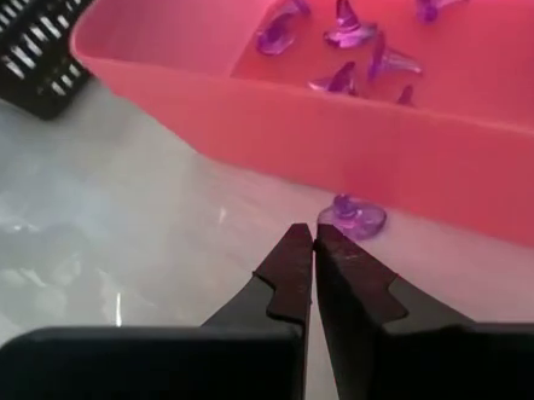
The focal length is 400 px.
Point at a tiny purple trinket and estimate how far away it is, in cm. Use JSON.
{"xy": [359, 218], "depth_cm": 14.0}
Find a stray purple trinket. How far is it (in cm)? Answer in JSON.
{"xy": [353, 33], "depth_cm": 17.7}
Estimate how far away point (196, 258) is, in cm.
15.5
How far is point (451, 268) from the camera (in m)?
0.12
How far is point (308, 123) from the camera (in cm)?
10.1
